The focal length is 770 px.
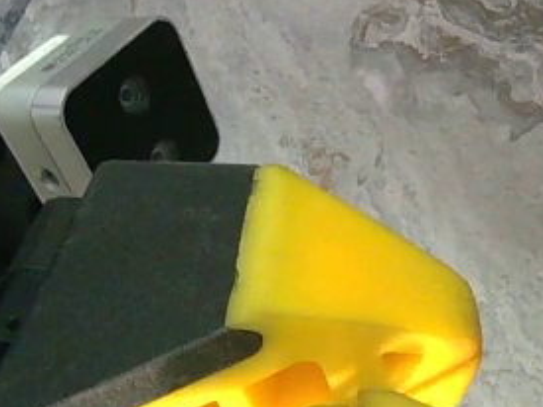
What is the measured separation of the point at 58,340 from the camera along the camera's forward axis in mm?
103

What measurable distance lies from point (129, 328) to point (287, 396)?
22 millimetres

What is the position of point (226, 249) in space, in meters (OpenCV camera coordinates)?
(-0.006, 0.006, 0.106)

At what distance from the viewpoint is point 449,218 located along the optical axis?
269 millimetres

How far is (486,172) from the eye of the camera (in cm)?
26.4

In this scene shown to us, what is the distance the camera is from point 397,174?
289 millimetres

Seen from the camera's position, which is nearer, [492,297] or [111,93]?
[111,93]

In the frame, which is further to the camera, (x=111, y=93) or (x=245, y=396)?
(x=111, y=93)

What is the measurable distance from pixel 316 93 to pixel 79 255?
0.23 m

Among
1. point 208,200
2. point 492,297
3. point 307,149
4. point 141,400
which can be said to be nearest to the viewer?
point 141,400

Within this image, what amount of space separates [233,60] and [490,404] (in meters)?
0.21

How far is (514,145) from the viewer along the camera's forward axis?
0.851ft

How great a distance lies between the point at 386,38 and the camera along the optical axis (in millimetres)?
313

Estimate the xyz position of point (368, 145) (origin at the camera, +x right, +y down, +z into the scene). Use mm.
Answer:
(39, -23, 303)

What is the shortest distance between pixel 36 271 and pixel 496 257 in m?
0.17

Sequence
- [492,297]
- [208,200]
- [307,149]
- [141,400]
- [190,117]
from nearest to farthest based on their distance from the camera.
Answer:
[141,400], [208,200], [190,117], [492,297], [307,149]

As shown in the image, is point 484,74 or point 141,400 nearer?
point 141,400

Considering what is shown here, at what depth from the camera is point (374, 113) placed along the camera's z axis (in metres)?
0.31

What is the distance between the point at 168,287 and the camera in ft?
0.34

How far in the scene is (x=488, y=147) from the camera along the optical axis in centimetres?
26.6

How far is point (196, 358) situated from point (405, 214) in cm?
19.6

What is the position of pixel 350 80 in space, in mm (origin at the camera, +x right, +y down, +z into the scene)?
(33, -52, 320)

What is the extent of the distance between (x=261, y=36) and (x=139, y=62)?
0.637ft
